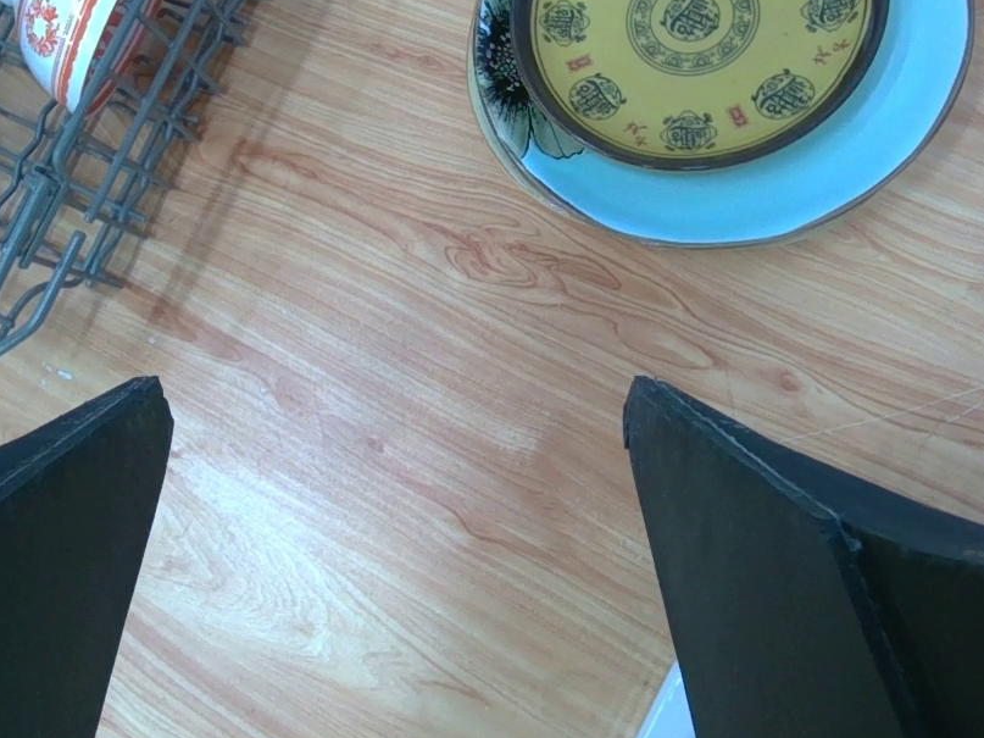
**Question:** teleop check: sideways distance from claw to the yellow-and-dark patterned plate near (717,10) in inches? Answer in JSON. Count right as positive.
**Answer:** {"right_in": 5.5}

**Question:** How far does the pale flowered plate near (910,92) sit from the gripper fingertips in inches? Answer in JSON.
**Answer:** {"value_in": 10.9}

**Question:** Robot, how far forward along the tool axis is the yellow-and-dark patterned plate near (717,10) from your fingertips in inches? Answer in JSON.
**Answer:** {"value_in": 9.3}

